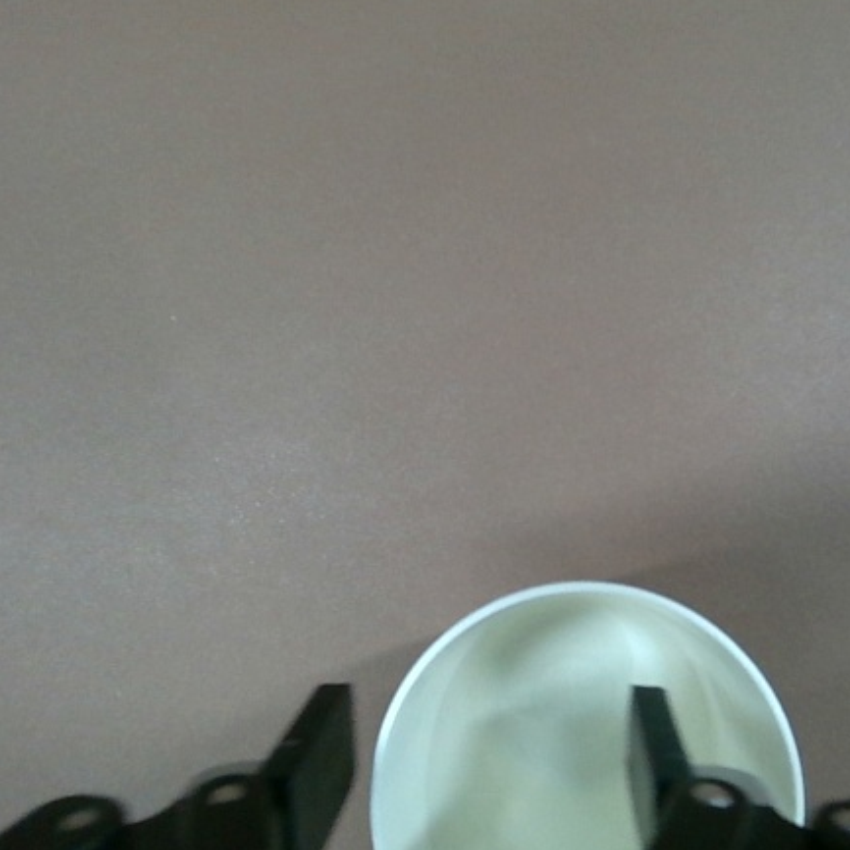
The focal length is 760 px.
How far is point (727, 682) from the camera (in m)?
0.164
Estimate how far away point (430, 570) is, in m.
0.218
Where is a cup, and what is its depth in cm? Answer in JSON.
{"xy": [501, 811], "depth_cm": 18.7}
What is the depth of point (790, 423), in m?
0.224
